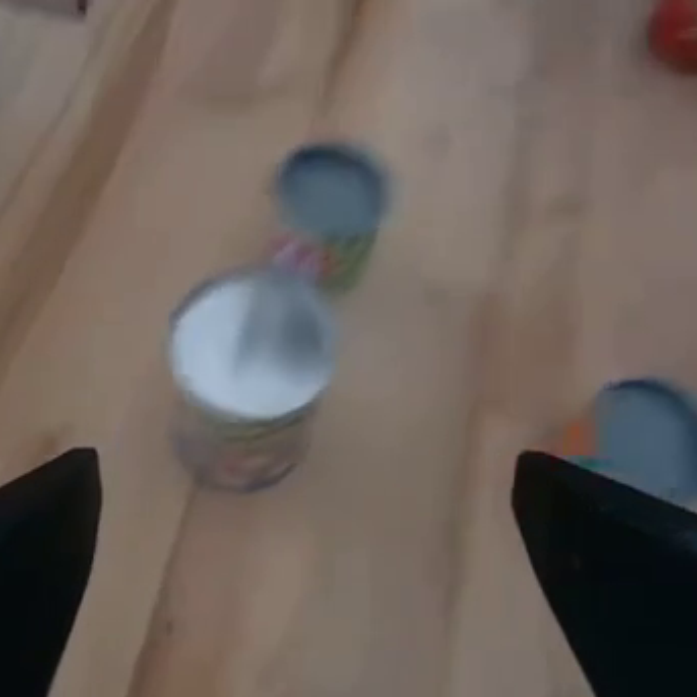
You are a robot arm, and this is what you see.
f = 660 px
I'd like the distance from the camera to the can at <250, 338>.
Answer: ~10.1 inches.
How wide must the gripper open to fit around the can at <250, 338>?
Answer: ~2.3 inches.
